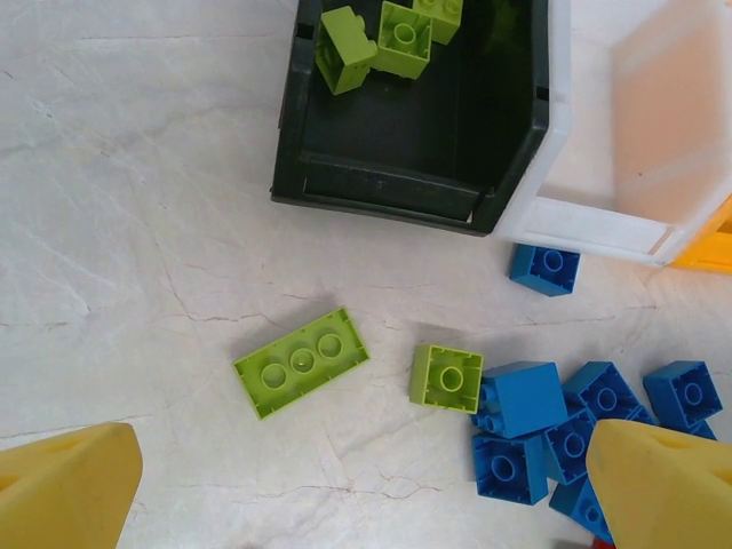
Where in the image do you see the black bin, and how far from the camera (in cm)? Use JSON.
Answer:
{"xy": [389, 190], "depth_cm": 22.2}

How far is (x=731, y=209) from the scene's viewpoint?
0.248 meters

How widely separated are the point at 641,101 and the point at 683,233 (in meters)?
0.109

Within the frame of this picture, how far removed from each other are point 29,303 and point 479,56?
0.278 m

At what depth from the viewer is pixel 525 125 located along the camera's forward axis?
21.2 centimetres

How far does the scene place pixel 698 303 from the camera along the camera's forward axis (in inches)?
12.40

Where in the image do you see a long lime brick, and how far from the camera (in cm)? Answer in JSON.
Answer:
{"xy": [301, 361], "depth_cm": 23.2}

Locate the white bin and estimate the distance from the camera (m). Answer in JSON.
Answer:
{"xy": [595, 224], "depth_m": 0.251}

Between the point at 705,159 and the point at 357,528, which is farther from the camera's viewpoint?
the point at 705,159

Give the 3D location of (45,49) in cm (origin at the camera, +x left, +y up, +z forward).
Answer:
(16.3, 11.8, 23.1)

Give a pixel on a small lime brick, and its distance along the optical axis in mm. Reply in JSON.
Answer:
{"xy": [445, 379], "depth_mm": 244}

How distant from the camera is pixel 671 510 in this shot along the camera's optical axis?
7.0cm

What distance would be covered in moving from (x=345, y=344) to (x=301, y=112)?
4.63 inches

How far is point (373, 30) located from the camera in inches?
10.92

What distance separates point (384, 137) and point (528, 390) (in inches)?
6.49

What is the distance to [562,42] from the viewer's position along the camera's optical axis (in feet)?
0.717

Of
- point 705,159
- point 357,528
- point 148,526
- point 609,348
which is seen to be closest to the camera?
point 148,526

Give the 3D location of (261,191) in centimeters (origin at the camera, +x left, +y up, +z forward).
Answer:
(5.4, 4.7, 24.8)

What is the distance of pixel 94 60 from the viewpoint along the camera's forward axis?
0.236 metres

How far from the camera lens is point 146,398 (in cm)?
21.7

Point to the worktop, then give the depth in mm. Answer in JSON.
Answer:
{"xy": [136, 229], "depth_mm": 229}

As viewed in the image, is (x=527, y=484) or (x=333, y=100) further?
(x=333, y=100)
